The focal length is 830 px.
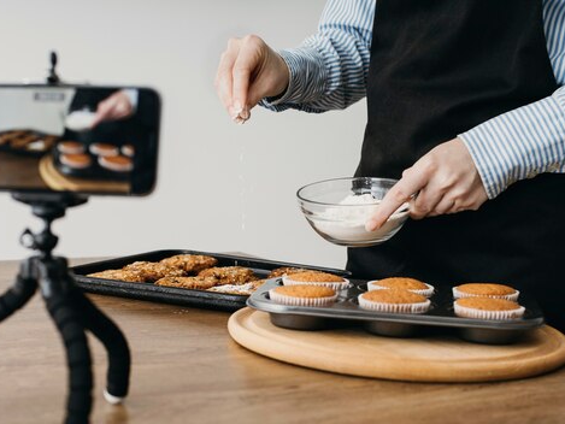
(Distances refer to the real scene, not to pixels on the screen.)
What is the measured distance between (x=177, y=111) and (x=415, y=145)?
1.91 metres

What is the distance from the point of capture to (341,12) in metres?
1.67

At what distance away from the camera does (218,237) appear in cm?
327

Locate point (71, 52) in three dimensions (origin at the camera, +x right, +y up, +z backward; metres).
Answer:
(-0.76, 0.57, -2.96)

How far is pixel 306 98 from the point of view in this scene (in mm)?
1609

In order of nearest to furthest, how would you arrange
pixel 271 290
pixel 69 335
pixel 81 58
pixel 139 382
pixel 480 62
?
pixel 69 335 < pixel 139 382 < pixel 271 290 < pixel 480 62 < pixel 81 58

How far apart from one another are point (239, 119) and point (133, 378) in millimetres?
551

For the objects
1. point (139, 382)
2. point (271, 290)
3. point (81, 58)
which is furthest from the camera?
point (81, 58)

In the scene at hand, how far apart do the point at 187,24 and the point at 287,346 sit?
8.00 ft

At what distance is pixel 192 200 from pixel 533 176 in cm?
209

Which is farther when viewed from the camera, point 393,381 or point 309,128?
point 309,128

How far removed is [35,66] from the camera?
2.90 meters

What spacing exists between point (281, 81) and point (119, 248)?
1.78 meters

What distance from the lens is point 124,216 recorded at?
3.10 m

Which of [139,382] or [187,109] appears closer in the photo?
[139,382]

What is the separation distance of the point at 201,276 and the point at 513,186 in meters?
0.51

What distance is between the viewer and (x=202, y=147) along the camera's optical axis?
3201mm

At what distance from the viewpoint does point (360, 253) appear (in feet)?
4.82

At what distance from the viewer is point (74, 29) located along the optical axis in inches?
116

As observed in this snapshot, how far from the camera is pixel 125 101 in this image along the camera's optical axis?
579mm

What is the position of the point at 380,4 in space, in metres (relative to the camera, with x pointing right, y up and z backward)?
(0.17, 0.36, -1.45)

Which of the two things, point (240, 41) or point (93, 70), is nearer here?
point (240, 41)

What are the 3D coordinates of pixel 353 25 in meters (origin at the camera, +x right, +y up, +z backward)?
(0.14, 0.37, -1.65)
